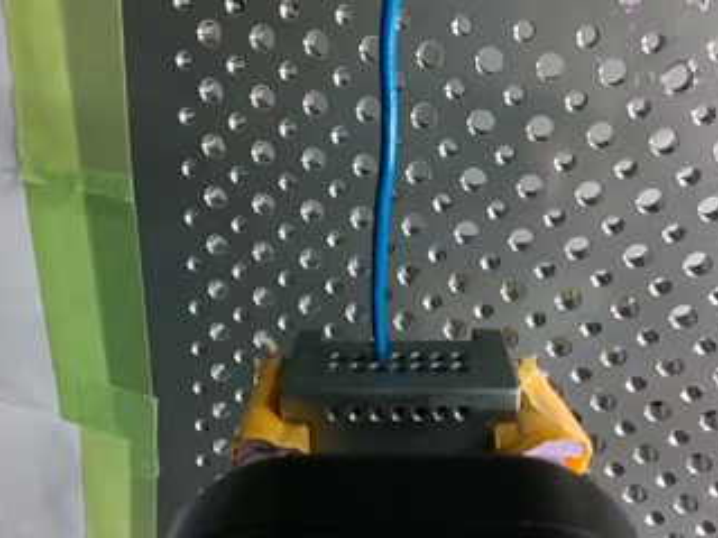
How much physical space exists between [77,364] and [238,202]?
4.77 inches

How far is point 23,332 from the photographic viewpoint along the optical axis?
322mm

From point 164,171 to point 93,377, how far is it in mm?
112

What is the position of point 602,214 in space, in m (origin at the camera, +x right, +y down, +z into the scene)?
(0.085, -0.019, 0.233)

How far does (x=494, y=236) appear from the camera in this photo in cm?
24.6

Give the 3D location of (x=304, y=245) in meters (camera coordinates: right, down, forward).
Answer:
(-0.022, -0.009, 0.268)

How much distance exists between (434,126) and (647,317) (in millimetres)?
104

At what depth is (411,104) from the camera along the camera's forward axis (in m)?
0.24

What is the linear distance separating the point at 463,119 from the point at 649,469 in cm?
15.7

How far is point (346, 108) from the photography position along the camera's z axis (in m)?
0.24

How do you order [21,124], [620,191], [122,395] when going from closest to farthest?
[620,191] → [21,124] → [122,395]

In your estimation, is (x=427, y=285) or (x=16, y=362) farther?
(x=16, y=362)

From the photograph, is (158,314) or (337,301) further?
(158,314)

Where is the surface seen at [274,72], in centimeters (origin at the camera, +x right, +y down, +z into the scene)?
(-3.0, -7.0, 24.6)

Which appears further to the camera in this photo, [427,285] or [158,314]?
[158,314]

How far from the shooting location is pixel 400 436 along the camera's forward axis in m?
0.12

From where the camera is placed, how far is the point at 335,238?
0.27 metres

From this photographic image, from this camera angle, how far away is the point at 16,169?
290mm

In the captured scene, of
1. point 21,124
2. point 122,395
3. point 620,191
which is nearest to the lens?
point 620,191

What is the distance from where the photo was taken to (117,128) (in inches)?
10.64

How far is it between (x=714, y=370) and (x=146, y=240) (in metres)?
0.23

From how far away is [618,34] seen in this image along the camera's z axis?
213 mm

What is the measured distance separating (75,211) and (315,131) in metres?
0.11
